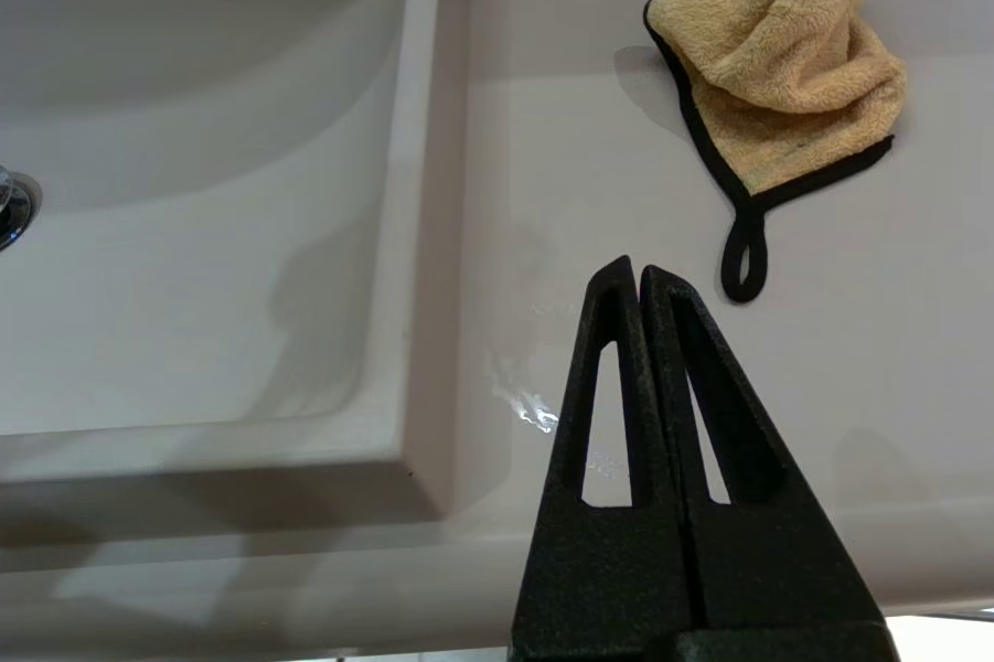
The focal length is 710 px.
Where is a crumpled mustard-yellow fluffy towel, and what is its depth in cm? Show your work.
Position in the image: (783, 79)
Endpoints: (687, 124), (901, 61)
Size in the image = sqrt((901 - 687)**2 + (124 - 61)**2) = 223 px
True size ~ 10.4 cm
Depth = focal length * true size / size in the image = 710 * 10.4 / 223 = 33.1 cm
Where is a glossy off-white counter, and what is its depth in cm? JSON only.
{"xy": [985, 354], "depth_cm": 28.7}
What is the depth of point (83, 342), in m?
0.340
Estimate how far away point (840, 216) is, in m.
0.326
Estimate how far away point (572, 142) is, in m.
0.352
